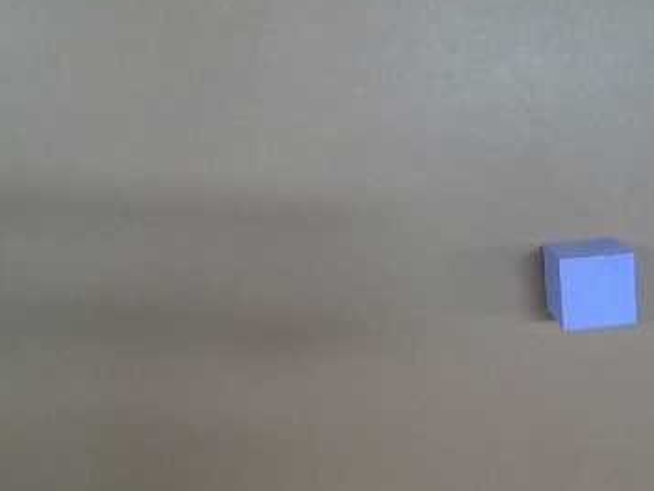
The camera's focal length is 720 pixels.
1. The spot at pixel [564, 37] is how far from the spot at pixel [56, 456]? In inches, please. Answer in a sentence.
The direct distance between the spot at pixel [56, 456] and the spot at pixel [564, 37] works out to 23.3 in.
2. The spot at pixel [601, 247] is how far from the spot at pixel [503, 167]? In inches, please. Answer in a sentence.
The direct distance between the spot at pixel [503, 167] and the spot at pixel [601, 247] works out to 4.1 in.
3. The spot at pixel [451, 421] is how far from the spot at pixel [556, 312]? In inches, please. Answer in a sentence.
The direct distance between the spot at pixel [556, 312] and the spot at pixel [451, 421] works out to 5.8 in.
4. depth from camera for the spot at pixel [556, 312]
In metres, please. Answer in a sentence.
The spot at pixel [556, 312] has a depth from the camera of 0.577 m.
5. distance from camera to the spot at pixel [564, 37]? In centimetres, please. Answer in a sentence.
The spot at pixel [564, 37] has a depth from the camera of 57.7 cm.
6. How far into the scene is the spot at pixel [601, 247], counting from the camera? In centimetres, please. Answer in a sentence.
The z-distance from the camera to the spot at pixel [601, 247] is 57.5 cm.
